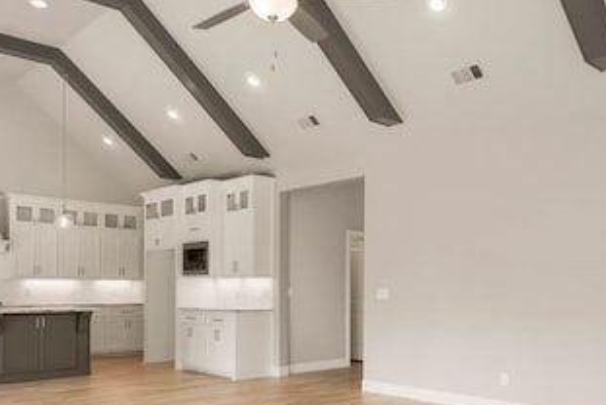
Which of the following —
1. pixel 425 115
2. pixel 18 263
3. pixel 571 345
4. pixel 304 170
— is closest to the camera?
pixel 571 345

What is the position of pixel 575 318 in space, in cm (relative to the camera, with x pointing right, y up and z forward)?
(253, -107, 531)

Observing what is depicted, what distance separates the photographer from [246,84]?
7523 mm

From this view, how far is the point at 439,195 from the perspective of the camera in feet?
21.7

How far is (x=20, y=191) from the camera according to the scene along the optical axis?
10.4m

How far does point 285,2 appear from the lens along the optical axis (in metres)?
3.78

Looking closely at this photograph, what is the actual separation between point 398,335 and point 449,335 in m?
0.71

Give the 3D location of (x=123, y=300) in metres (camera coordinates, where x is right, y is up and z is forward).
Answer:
(-3.30, -1.86, 11.32)

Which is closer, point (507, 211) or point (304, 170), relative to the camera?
point (507, 211)

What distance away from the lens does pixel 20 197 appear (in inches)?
404

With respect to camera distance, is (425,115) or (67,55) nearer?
(425,115)

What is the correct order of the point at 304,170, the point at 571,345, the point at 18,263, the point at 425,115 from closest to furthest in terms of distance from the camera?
the point at 571,345, the point at 425,115, the point at 304,170, the point at 18,263

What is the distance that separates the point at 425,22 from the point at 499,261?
2390 millimetres

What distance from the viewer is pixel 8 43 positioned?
8.68 m

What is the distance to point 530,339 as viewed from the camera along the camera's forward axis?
220 inches

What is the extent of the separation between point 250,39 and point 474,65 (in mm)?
2441

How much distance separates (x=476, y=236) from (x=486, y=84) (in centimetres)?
152

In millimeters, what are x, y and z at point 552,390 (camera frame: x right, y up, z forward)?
(2366, -1775, 5355)

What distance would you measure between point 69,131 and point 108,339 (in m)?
3.71

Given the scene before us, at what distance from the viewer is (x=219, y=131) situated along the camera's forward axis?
28.5 feet

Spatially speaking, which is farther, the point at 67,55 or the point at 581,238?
the point at 67,55

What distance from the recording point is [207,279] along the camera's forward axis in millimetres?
9540

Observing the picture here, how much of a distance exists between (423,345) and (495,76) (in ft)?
9.56
